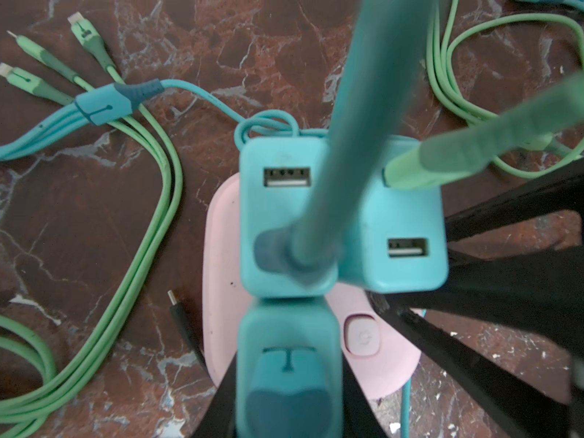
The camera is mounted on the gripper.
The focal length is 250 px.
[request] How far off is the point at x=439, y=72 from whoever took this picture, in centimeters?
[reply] Maybe 15.6 centimeters.
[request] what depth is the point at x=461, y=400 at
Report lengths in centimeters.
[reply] About 13.9 centimeters from the camera.
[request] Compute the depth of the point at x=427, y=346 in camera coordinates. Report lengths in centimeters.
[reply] I'd say 9.1 centimeters.
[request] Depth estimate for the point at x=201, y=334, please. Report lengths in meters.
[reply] I'd estimate 0.131 meters.
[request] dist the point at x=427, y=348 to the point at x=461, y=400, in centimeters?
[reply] Straight line: 8.3 centimeters.
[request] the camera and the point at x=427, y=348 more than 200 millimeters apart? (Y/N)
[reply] N
